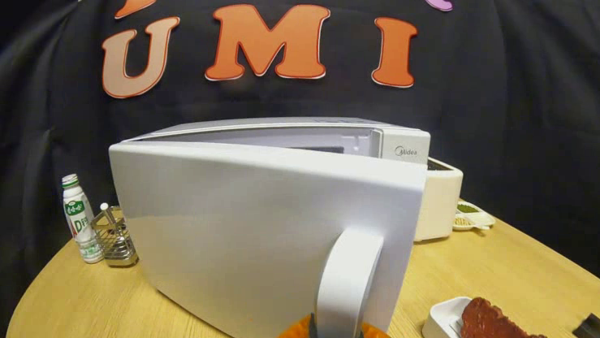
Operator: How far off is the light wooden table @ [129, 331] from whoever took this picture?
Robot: 22.9 centimetres.
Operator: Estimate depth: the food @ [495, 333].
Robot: 15.8 centimetres.
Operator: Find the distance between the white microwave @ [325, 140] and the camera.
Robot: 33.2 centimetres.
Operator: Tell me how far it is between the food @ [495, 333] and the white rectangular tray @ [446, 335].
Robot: 5.4 centimetres.
